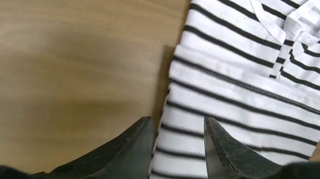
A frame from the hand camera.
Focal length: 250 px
Question: Sideways adjustment for the striped cloth at <255, 66>?
Answer: 72 mm to the right

Question: Estimate how far from the lens the striped cloth at <255, 66> is.
Answer: 239 mm

